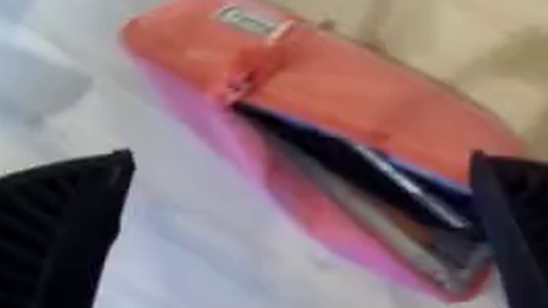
1. If you stretched a string from point (407,101) straight to point (401,40), how long would it be? [cm] Tell me briefly.
About 7.3 cm, straight-line.
2. Point (401,40) and point (208,79): which one is nearer to the camera? Tell me briefly.
It looks like point (208,79) is nearer.
3. How far into the scene is point (436,290), counting from the camera? [cm] Tell me briefly.
Maybe 35.2 cm.
4. What distance is there between point (208,79) and point (68,146)? [cm] Tell me briefly.
That's roughly 16.8 cm.
5. Point (15,81) is how far from the camera? [cm] Tell me briefly.
48.3 cm, roughly.
